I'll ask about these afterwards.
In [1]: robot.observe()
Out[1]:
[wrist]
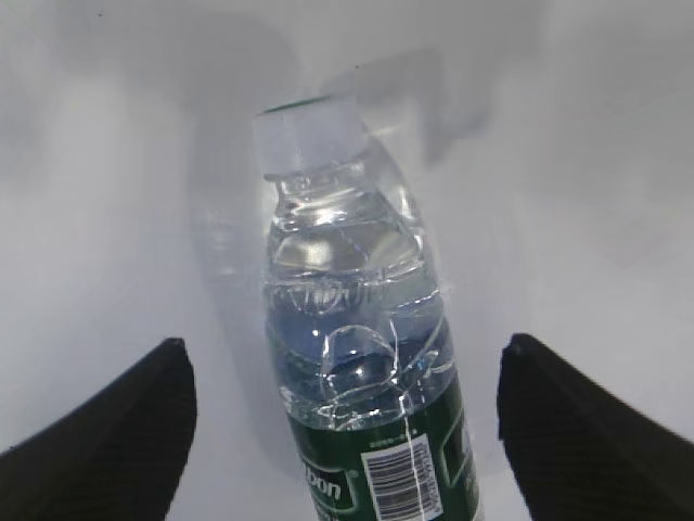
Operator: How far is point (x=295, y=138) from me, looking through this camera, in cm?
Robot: Roughly 15.2 centimetres.
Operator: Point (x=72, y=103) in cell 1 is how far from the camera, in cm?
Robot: Roughly 18.5 centimetres.
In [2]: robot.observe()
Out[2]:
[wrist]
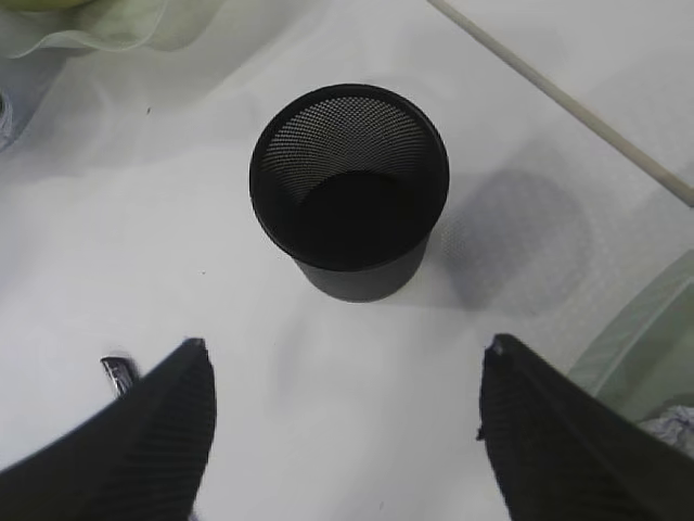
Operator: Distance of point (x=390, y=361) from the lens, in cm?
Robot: Roughly 29.9 centimetres.
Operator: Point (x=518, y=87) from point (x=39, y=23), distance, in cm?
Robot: Roughly 31.4 centimetres.
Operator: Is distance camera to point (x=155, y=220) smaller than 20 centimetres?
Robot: No.
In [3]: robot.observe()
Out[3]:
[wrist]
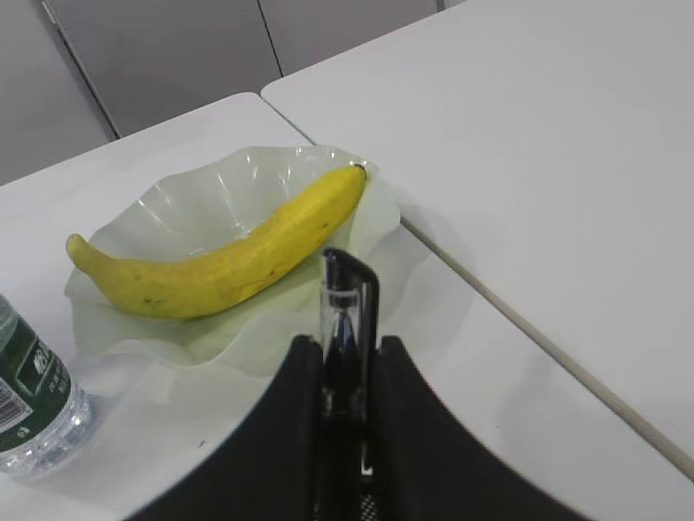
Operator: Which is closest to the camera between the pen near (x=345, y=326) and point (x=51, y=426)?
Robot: The pen near (x=345, y=326).
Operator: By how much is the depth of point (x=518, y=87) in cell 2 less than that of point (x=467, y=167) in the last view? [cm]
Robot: 11.0 centimetres.
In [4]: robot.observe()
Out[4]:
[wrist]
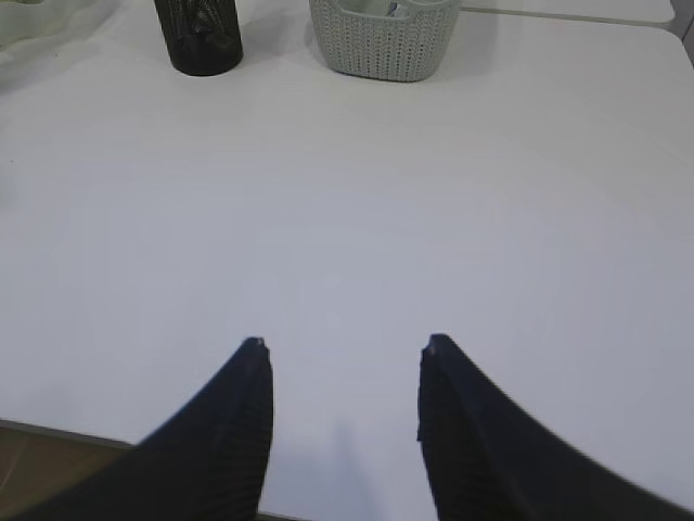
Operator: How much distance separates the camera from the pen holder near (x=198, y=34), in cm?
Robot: Roughly 55.1 centimetres.
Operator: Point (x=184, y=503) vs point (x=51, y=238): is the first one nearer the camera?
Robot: Yes.
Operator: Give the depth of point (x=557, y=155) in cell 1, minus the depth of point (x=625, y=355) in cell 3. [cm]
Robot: -7.9 centimetres.
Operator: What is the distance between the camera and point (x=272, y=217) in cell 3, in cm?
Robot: Roughly 38.0 centimetres.
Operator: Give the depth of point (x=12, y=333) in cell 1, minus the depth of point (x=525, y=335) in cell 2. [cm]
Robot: -8.7 centimetres.
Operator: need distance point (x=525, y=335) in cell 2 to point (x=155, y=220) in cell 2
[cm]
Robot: Roughly 23.1 centimetres.
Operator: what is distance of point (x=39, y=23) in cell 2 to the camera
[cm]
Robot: Roughly 35.1 centimetres.
